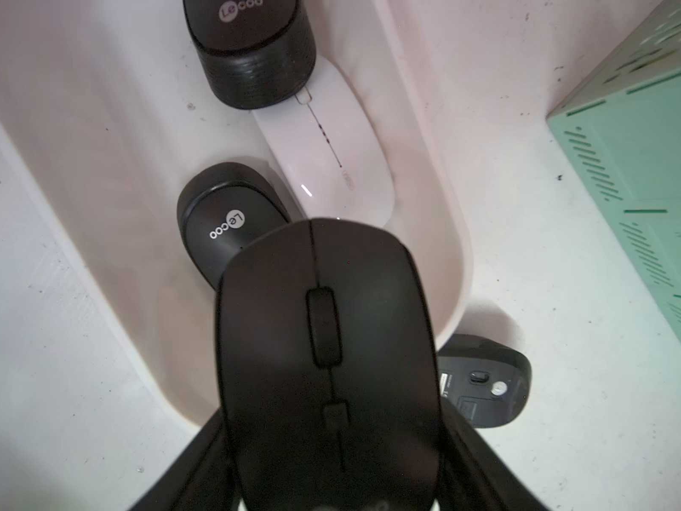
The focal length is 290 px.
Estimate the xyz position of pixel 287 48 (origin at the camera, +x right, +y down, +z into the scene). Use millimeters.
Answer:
(-24, -88, 128)

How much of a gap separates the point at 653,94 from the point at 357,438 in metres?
0.21

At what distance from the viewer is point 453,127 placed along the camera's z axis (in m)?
0.20

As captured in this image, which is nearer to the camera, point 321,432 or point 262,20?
point 321,432

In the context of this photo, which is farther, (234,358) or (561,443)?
(561,443)

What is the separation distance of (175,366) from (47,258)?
114 mm

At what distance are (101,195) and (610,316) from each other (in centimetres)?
35.9

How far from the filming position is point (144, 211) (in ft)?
0.54

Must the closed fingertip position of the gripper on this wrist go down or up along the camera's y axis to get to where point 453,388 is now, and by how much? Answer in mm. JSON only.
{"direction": "down", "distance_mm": 33}

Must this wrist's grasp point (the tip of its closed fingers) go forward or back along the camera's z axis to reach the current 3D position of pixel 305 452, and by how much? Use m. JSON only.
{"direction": "back", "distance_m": 0.024}

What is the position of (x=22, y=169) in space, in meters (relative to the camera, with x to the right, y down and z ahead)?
(-0.123, -0.031, 0.109)

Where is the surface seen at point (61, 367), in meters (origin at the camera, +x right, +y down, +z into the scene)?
(-0.178, 0.067, 0.182)

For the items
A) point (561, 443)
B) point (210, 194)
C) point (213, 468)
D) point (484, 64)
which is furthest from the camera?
point (561, 443)

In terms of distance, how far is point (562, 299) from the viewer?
227 mm

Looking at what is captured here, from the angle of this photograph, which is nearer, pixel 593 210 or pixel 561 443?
pixel 593 210

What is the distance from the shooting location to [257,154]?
0.584 feet

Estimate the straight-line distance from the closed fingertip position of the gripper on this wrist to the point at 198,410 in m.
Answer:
0.08

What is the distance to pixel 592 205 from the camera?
0.712 feet

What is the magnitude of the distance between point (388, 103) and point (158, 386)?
0.17 metres

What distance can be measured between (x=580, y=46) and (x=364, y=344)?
0.27m

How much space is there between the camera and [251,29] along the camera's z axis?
0.408 feet

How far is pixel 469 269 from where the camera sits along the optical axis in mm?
139

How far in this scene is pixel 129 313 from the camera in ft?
0.42

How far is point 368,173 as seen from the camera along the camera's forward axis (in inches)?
6.33

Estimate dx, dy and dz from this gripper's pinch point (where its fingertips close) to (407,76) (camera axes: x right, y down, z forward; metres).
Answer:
(0.030, -0.123, 0.030)

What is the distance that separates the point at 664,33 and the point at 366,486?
0.28 m

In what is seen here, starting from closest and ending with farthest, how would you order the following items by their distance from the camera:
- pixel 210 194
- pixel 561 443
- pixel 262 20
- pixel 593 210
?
pixel 262 20
pixel 210 194
pixel 593 210
pixel 561 443
